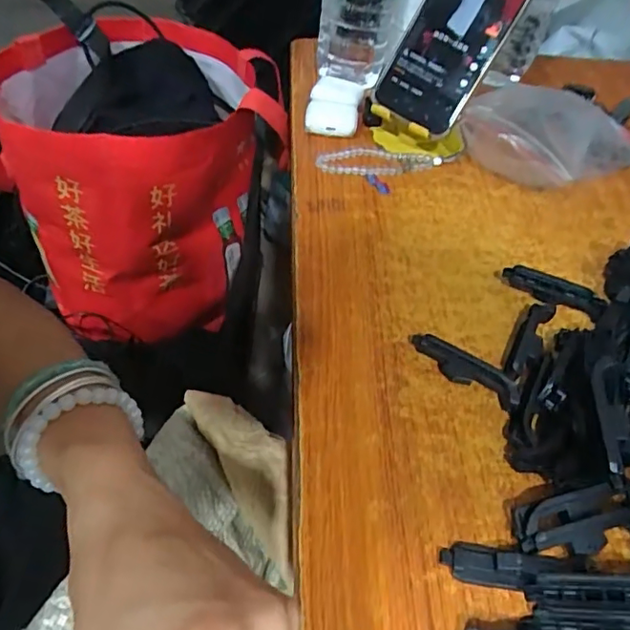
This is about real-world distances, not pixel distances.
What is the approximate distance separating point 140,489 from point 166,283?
0.488 meters

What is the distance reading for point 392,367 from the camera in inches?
14.06

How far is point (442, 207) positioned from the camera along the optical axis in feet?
1.551

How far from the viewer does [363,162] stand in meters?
0.499

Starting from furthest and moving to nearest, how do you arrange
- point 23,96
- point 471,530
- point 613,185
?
point 23,96, point 613,185, point 471,530

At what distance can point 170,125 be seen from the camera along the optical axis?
595 millimetres

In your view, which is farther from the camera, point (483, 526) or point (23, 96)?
point (23, 96)

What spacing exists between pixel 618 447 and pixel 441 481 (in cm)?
9.7

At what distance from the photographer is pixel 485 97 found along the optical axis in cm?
51.4

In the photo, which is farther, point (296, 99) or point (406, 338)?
point (296, 99)

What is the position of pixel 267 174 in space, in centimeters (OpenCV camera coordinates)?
(-12.2, -36.4, 141.3)

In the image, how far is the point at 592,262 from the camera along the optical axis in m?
0.444

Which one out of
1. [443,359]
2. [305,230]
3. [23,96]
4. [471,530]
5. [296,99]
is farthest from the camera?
[23,96]

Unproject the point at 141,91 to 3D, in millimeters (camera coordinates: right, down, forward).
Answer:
(-208, -268, 656)

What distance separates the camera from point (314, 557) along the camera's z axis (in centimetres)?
27.8

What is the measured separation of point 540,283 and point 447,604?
0.236 meters

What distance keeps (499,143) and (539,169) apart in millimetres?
41

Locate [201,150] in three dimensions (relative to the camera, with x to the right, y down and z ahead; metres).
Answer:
(-0.118, -0.172, 0.572)

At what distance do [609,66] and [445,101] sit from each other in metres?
0.397

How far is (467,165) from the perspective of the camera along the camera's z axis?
0.514m

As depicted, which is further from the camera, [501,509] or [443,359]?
[443,359]

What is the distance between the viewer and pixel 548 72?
0.695m

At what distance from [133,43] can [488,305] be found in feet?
1.927
